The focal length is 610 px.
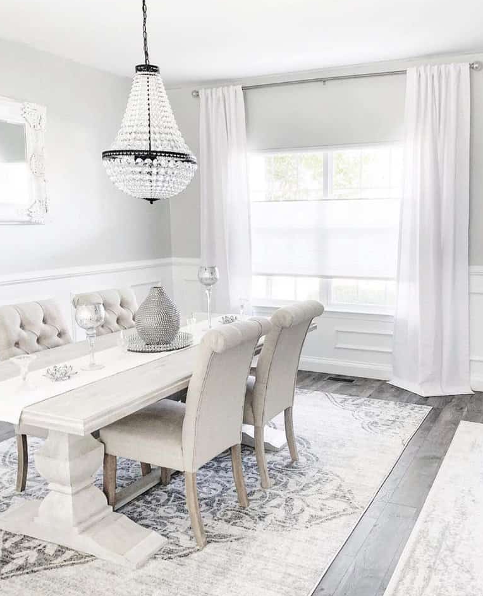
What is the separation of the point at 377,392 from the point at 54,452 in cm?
294

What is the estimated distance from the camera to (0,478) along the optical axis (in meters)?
3.23

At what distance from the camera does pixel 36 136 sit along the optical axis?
171 inches

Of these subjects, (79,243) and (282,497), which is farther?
(79,243)

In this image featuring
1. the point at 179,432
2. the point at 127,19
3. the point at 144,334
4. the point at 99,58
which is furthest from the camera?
the point at 99,58

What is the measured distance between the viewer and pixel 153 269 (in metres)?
5.79

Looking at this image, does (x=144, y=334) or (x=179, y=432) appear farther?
(x=144, y=334)

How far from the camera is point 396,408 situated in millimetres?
4416

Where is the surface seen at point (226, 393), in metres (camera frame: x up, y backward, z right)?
(-0.41, -2.63, -0.06)

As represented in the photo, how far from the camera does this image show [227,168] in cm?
537

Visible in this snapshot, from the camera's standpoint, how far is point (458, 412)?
4.32m

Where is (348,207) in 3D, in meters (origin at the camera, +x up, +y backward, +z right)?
(0.76, -5.10, 0.89)

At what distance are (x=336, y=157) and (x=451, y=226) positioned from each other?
45.2 inches

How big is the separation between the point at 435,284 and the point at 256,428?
7.52ft

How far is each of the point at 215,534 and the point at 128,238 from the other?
11.0 feet

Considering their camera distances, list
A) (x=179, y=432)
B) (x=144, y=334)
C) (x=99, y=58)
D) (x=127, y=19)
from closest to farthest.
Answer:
(x=179, y=432) < (x=144, y=334) < (x=127, y=19) < (x=99, y=58)

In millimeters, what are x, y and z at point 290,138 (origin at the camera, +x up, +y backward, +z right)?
(1372, -5220, 420)

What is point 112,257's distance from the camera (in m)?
5.28

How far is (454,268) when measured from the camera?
4664mm

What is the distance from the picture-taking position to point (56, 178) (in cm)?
459

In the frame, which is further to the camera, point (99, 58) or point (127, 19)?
point (99, 58)

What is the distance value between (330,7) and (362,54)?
1.14 meters

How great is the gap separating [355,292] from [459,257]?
950 mm
